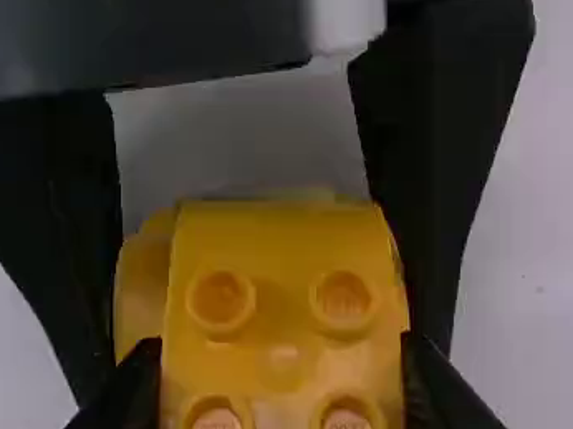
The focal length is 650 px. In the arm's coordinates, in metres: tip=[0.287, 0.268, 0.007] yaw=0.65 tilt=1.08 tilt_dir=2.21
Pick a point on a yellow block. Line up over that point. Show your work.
Yellow block: at (279, 317)
Spot straight below the gripper: (288, 373)
Error right in the picture ≈ -0.001 m
Error up in the picture ≈ 0.005 m
Picture right, in the arm's axes = (cos(yaw), sin(yaw)) = (cos(0.65), sin(0.65)) = (0.796, 0.605)
Picture up, in the arm's axes = (-sin(yaw), cos(yaw)) = (-0.605, 0.796)
Move = error right * picture right + error up * picture up = -0.001 * (0.796, 0.605) + 0.005 * (-0.605, 0.796) = (-0.004, 0.003) m
Goal = tip + move = (0.287, 0.268) + (-0.004, 0.003) = (0.283, 0.271) m
Distance to move = sqrt((-0.004)^2 + 0.003^2) = 0.005 m
Lined up to begin with (within 0.02 m)? 0.005 < 0.02, so yes
